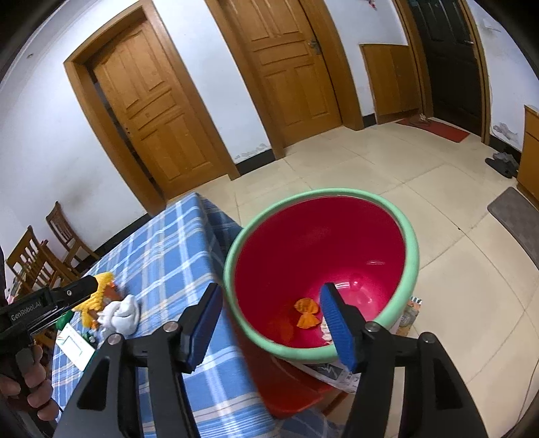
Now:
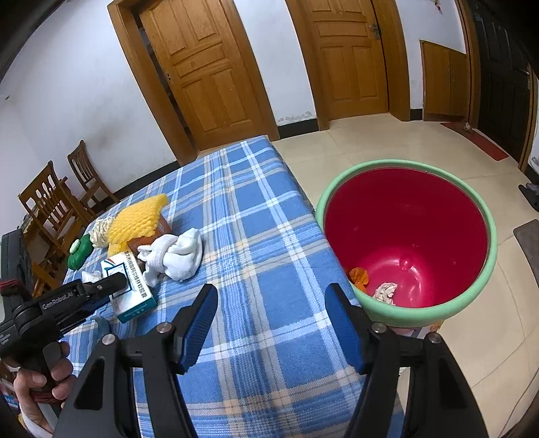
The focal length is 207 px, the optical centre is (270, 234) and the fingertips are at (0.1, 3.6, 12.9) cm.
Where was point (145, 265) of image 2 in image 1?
[101, 327]
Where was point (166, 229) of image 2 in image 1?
[114, 298]
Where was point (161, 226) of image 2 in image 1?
[106, 299]
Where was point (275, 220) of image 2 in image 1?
[185, 281]
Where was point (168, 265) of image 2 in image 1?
[115, 325]
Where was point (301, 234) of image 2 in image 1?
[199, 292]
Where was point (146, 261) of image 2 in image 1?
[102, 324]
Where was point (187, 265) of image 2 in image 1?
[128, 324]
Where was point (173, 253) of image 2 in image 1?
[118, 316]
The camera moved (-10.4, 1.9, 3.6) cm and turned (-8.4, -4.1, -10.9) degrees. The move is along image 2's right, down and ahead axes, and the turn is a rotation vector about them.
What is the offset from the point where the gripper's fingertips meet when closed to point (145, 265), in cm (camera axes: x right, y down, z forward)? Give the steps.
In image 1: (101, 327)
Lens distortion: too large to triangulate
Depth by eye ≈ 21.5 cm
Right of the camera ≈ -15.1 cm
Down from the camera ≈ 3.8 cm
From the fingertips = (right, down, depth) − fingertips = (-15.1, 3.8, 21.5) − (0.1, 3.6, 12.9) = (-15.2, 0.2, 8.6) cm
Would the fingertips close on that exact spot? no
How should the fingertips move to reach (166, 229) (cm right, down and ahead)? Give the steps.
In image 1: (114, 298)
Lens distortion: too large to triangulate
Depth by eye ≈ 23.8 cm
Right of the camera ≈ -13.1 cm
Down from the camera ≈ -0.6 cm
From the fingertips = (right, down, depth) − fingertips = (-13.1, -0.6, 23.8) − (0.1, 3.6, 12.9) = (-13.2, -4.2, 10.9) cm
Would the fingertips close on that exact spot? no
